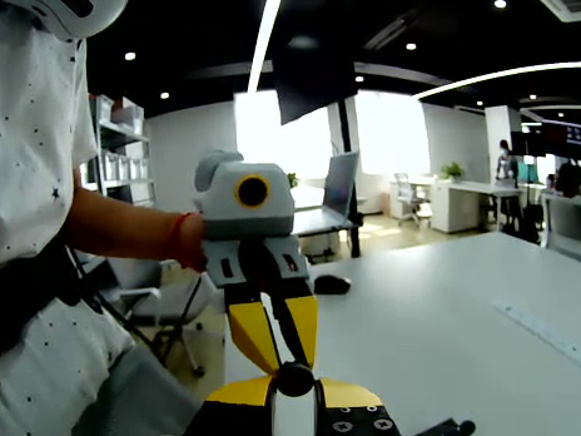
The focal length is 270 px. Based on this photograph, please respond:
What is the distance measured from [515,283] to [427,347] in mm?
408

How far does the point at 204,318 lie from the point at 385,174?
4260mm

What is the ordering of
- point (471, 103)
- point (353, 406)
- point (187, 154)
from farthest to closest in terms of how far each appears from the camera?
point (471, 103) → point (187, 154) → point (353, 406)

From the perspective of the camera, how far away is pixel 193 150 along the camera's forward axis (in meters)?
4.248

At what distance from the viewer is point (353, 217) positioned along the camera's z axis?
1029 mm

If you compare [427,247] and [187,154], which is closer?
[427,247]

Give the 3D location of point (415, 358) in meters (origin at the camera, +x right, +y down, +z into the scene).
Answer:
(0.208, 0.225, 0.358)

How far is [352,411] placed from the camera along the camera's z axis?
0.234ft

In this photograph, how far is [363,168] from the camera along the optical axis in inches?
191.41

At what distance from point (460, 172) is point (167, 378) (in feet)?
15.677

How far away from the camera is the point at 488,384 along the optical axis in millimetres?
256

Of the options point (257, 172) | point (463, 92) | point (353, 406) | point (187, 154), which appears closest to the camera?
point (353, 406)

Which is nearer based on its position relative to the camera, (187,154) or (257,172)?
(257,172)

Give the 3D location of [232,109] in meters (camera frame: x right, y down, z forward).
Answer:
(-0.987, -1.897, 4.267)

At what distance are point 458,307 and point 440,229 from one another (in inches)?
147.87

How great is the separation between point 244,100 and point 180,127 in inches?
46.73

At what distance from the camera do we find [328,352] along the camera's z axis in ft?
1.348

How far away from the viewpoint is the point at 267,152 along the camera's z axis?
4429 mm

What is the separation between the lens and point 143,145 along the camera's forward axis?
3.032m

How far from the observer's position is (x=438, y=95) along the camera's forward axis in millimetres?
4924

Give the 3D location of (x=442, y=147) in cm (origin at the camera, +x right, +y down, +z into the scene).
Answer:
(327.9, -163.8, 498.9)

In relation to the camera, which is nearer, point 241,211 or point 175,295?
point 241,211

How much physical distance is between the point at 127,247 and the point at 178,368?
141.9 centimetres
